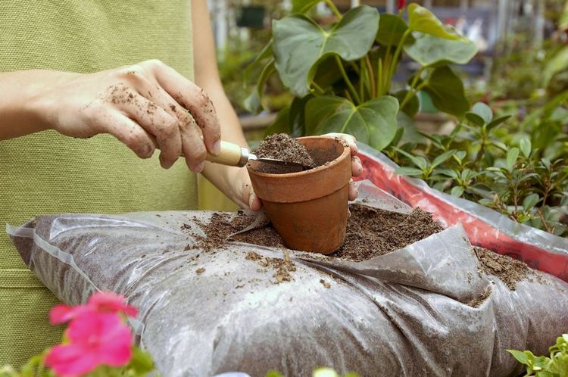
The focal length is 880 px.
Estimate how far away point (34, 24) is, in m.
0.78
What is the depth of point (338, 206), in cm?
72.6
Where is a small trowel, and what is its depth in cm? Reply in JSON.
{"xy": [244, 157], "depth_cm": 71.6}
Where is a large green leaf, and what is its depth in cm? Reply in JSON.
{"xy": [319, 44], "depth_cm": 105.2}
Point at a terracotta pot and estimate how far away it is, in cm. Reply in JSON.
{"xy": [309, 197], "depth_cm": 70.2}
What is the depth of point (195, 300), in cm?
59.4
